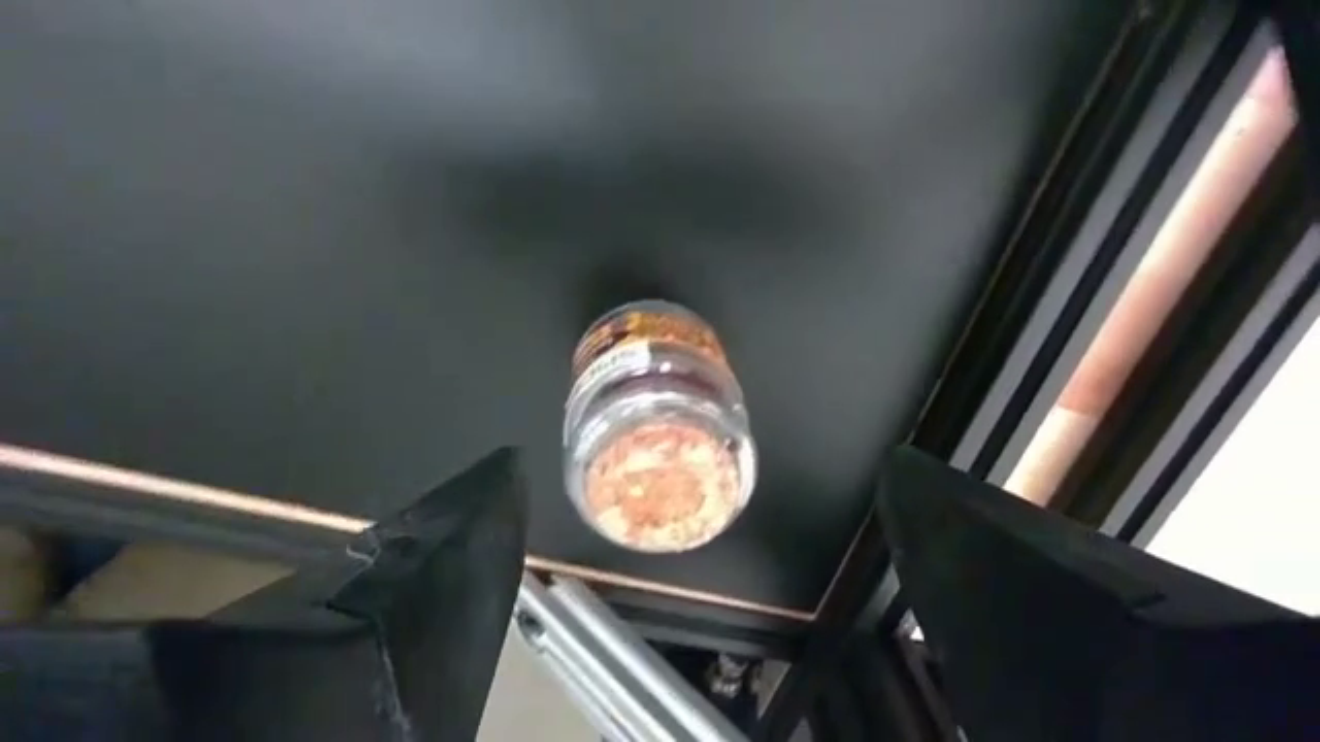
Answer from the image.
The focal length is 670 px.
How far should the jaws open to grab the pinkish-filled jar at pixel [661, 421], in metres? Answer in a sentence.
Side to side, the width of the pinkish-filled jar at pixel [661, 421] is about 0.039 m.

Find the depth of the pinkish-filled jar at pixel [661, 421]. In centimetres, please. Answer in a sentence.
In camera coordinates, the pinkish-filled jar at pixel [661, 421] has a depth of 13.3 cm.

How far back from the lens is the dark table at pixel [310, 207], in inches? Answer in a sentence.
The range from the camera to the dark table at pixel [310, 207] is 6.8 in.

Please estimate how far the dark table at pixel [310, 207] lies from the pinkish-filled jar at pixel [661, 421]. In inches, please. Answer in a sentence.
Between the dark table at pixel [310, 207] and the pinkish-filled jar at pixel [661, 421], the distance is 4.4 in.

